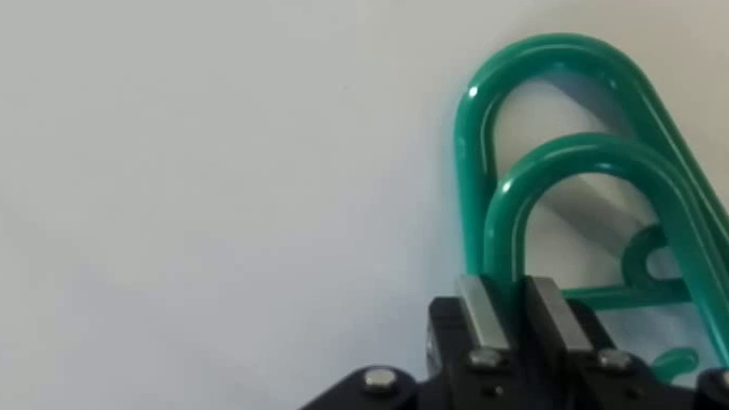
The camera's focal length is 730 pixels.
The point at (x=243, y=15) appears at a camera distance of 0.182 meters.
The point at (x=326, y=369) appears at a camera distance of 0.179 meters.
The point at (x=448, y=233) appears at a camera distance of 0.178 meters.
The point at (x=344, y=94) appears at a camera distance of 0.180 meters.
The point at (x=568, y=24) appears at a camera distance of 0.177 meters.
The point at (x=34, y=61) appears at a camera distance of 0.185 meters.
